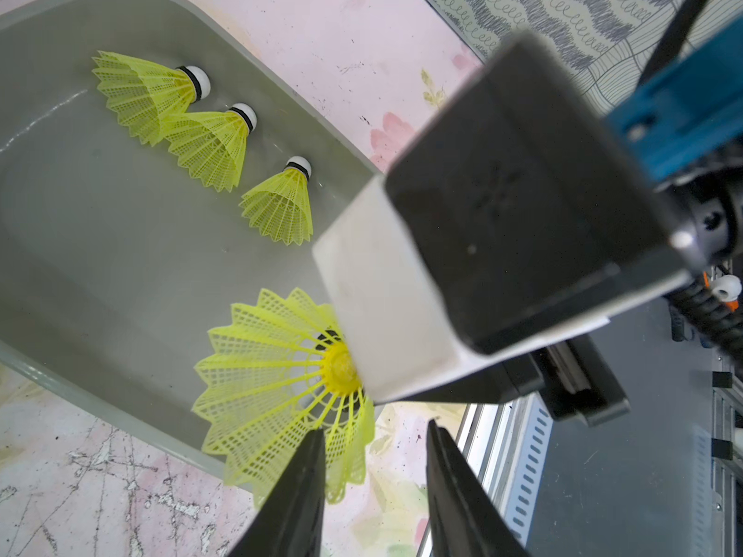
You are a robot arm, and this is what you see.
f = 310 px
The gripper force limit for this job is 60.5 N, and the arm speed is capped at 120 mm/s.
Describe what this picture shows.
Yellow shuttlecocks lie in a grey bin on a floral-patterned surface, with one more shuttlecock close to the camera beside a black and white robotic device and dark gripper fingers at the bottom edge.

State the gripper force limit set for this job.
60.5 N

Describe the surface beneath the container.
It is a worn, pale pink surface with a floral pattern.

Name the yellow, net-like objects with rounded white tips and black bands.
They are badminton shuttlecocks.

Tell me whether the box near (82, 241) is left or right of the end effector.
Left

